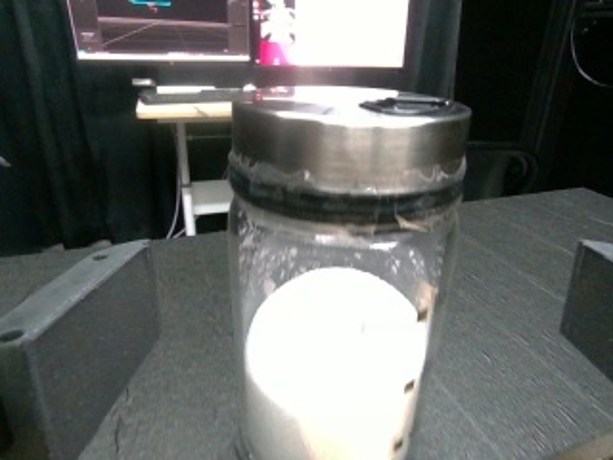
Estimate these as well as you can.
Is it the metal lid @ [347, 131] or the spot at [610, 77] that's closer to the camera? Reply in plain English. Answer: Measured from the camera, the closer of the metal lid @ [347, 131] and the spot at [610, 77] is the metal lid @ [347, 131].
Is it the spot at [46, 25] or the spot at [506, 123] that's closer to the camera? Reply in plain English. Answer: Measured from the camera, the closer of the spot at [46, 25] and the spot at [506, 123] is the spot at [506, 123].
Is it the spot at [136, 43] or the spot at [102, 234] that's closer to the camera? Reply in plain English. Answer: Measured from the camera, the closer of the spot at [136, 43] and the spot at [102, 234] is the spot at [136, 43].
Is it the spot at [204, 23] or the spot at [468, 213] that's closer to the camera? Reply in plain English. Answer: Measured from the camera, the closer of the spot at [204, 23] and the spot at [468, 213] is the spot at [468, 213].
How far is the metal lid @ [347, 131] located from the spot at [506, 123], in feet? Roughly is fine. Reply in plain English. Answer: In the real scene, the metal lid @ [347, 131] and the spot at [506, 123] are separated by 4 ft, point to point.
